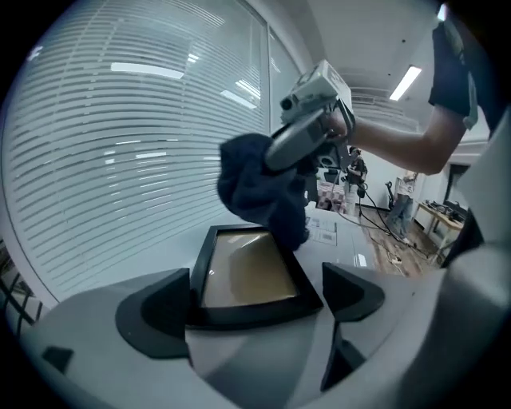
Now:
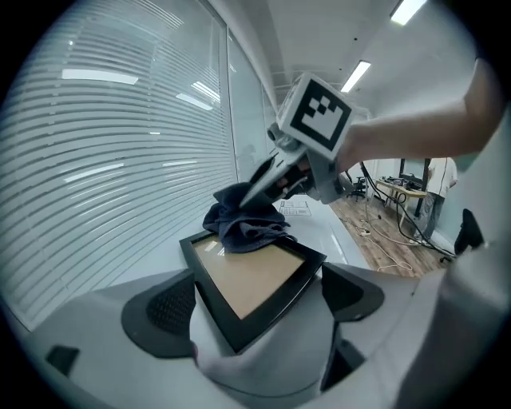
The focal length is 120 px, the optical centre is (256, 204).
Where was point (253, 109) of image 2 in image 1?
hidden
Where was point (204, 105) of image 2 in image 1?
[246, 103]
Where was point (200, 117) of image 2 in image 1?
[237, 114]
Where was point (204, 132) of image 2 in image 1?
[240, 129]
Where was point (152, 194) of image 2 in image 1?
[180, 186]
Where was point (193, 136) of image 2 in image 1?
[228, 133]
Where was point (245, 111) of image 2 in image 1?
hidden
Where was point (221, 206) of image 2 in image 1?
moved
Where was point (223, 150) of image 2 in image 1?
hidden
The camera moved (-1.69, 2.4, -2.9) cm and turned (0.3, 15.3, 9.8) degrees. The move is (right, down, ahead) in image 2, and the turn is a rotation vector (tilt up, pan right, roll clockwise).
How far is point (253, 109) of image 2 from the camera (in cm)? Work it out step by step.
Match in image 1: hidden, so can't triangulate
Depth ~ 100.8 cm
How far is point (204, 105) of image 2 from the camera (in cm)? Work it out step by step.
Match in image 1: (246, 103)
Lens distortion: too large to triangulate
Depth ~ 45.0 cm
